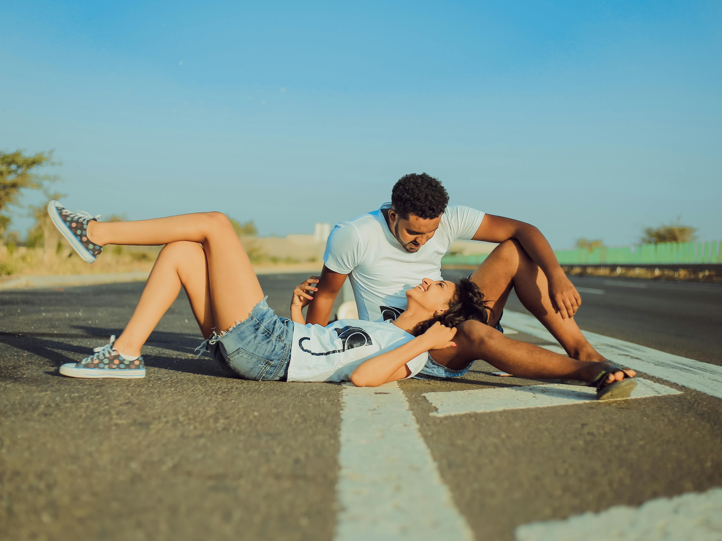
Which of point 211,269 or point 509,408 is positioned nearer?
point 509,408

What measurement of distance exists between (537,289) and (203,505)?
258 centimetres

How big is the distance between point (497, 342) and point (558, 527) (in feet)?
5.05

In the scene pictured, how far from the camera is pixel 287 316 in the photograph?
7847 mm

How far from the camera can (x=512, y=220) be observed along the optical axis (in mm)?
3783

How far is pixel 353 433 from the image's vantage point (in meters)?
2.13

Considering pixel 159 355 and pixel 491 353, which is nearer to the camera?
pixel 491 353

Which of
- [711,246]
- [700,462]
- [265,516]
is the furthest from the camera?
[711,246]

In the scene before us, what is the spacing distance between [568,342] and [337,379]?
1.45 m

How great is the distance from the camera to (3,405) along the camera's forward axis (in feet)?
8.15

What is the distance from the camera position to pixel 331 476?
1694 mm

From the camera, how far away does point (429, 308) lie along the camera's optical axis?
128 inches

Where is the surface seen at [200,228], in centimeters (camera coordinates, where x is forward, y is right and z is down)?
(304, -87, -23)

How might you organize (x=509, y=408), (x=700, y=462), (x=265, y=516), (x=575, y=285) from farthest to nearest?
(x=575, y=285) > (x=509, y=408) > (x=700, y=462) > (x=265, y=516)

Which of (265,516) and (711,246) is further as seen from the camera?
(711,246)

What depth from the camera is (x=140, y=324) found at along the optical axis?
9.94ft

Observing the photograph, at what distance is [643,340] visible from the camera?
547cm

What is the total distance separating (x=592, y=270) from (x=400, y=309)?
104ft

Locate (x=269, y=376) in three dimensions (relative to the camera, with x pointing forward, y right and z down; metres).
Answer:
(3.07, -0.50, 0.58)

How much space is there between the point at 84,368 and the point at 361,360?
150cm

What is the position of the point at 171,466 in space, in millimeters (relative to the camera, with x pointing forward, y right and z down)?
(1756, -591, 613)

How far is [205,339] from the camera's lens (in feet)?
11.0

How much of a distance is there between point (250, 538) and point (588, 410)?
5.90 feet
